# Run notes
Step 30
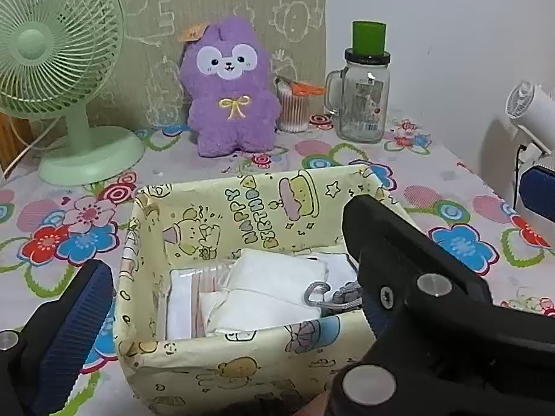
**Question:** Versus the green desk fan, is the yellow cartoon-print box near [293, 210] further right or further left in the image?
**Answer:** right

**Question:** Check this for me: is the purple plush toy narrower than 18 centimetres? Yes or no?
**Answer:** yes

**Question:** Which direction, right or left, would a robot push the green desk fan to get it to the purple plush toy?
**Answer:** right

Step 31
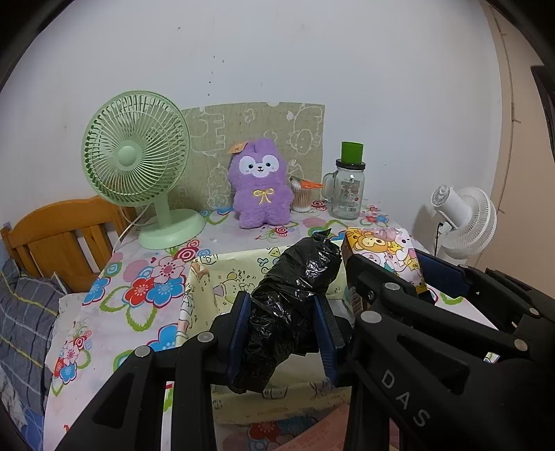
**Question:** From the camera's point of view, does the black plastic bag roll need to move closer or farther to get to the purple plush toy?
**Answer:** farther

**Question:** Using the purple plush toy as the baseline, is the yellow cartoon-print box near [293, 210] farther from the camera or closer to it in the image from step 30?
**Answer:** closer

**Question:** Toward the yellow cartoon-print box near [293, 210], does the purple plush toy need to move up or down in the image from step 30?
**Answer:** down

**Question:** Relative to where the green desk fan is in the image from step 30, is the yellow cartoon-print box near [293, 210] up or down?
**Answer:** down

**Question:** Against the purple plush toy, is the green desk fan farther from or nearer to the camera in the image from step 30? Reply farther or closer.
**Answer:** closer

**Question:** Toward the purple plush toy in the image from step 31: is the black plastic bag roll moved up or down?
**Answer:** up

